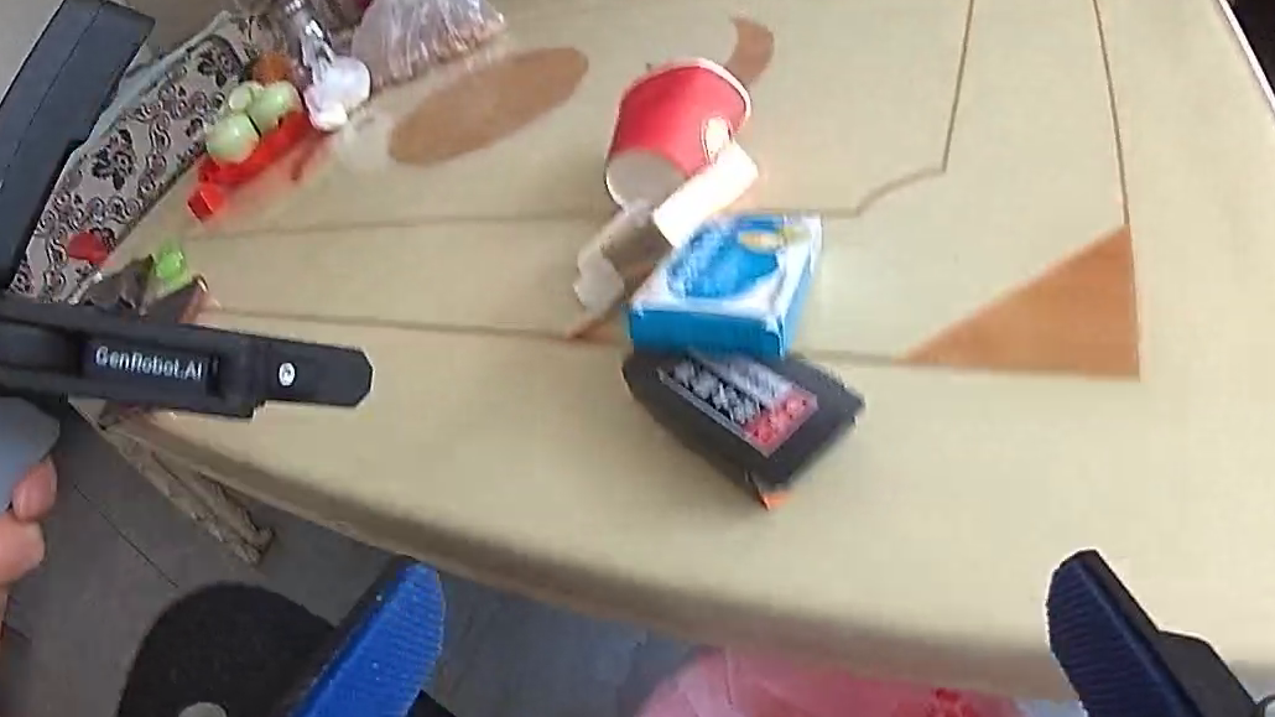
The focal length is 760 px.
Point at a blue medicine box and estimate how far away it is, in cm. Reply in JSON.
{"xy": [728, 290], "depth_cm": 29.7}
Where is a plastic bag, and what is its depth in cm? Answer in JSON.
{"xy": [419, 22], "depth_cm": 75.2}
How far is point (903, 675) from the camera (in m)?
0.251
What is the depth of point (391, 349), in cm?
42.4
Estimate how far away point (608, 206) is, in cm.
46.2
